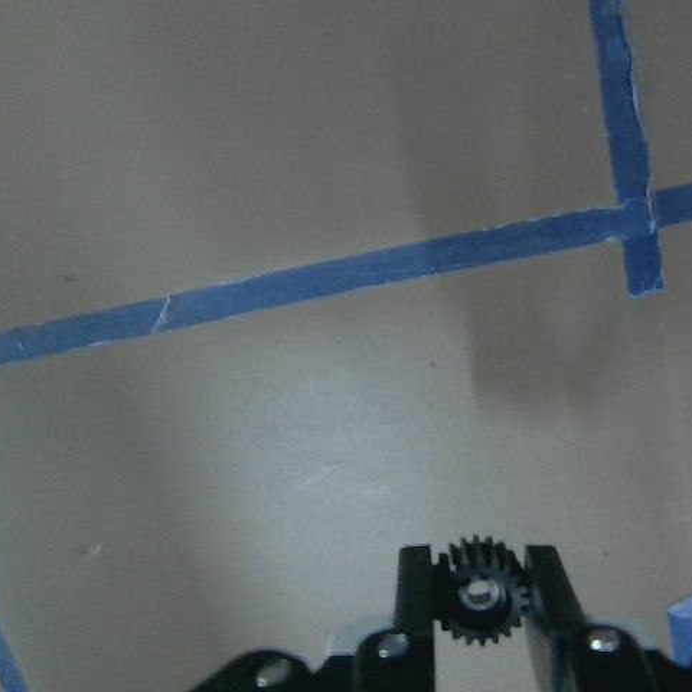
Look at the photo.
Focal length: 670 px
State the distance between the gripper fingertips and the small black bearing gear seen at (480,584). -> 0.6 in from the fingertips.
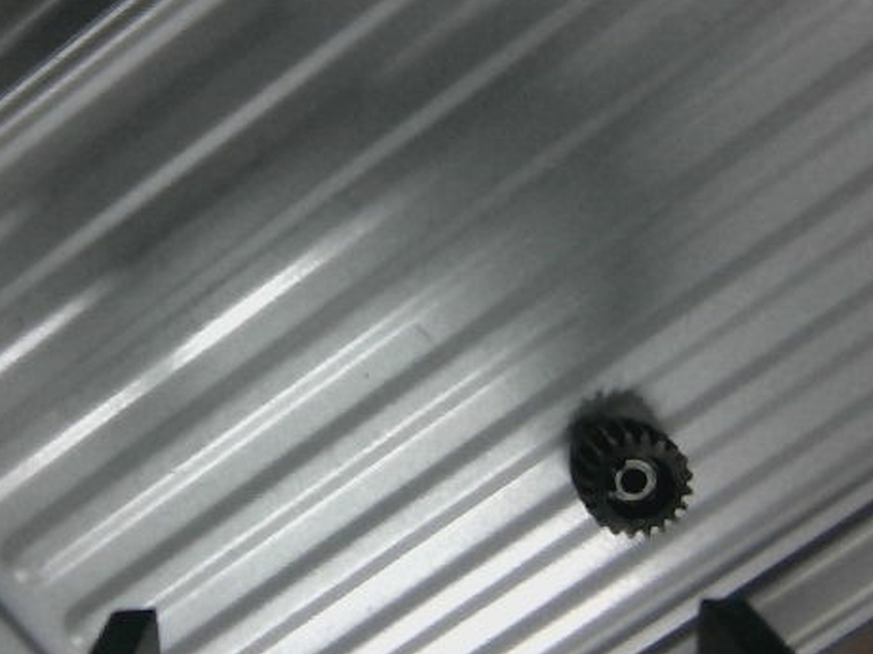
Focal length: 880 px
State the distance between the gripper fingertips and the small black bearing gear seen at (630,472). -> 2.0 in from the fingertips.
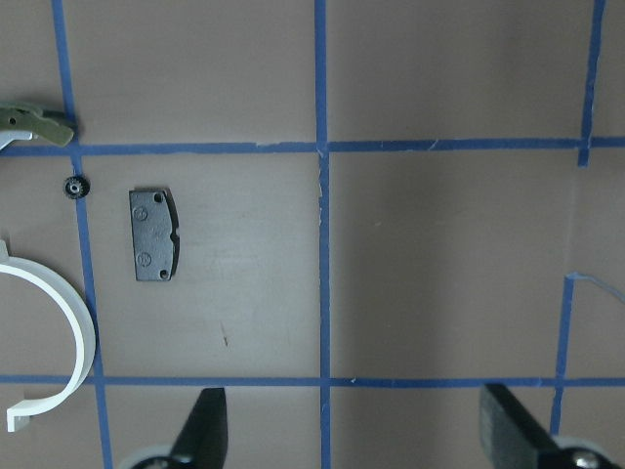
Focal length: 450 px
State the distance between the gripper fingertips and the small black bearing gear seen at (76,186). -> 15.0 in from the fingertips.
